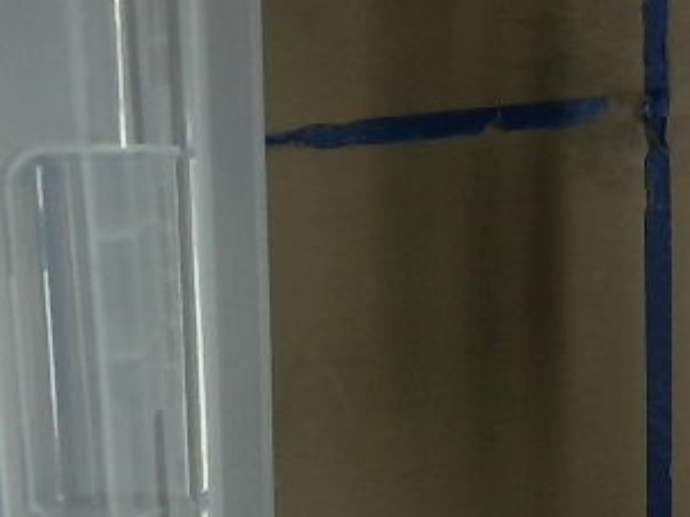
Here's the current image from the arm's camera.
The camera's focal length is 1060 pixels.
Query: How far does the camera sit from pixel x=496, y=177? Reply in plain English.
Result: The camera is 40.8 centimeters from pixel x=496, y=177.
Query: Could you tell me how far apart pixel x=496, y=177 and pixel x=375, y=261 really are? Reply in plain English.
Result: About 5.6 centimeters, straight-line.
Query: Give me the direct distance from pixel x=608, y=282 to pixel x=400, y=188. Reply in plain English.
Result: The distance is about 9.0 centimeters.
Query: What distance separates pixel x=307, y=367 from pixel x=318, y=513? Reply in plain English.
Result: ~6.2 centimeters
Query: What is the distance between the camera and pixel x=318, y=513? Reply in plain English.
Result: Looks like 43.7 centimeters.
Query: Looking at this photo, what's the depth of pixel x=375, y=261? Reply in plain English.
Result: It's 41.2 centimeters away.
